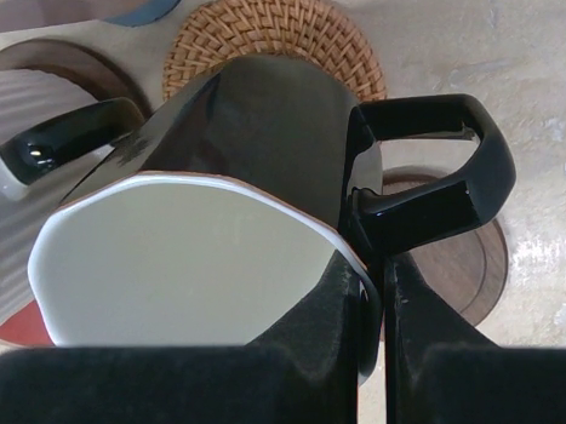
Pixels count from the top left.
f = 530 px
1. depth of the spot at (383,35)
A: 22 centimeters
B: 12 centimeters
A
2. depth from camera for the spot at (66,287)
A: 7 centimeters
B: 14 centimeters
B
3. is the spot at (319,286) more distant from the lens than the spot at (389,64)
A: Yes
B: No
B
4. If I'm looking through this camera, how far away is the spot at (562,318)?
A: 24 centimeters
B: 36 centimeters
A
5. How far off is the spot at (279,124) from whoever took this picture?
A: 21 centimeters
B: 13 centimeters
B
